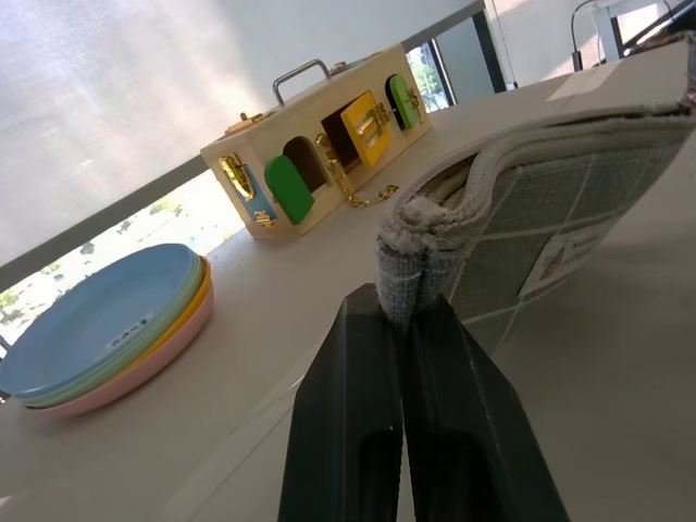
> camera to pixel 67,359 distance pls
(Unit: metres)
0.374m
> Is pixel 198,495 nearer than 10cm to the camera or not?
no
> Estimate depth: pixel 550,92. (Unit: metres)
0.532m
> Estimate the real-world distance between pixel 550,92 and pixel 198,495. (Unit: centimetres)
56.2cm
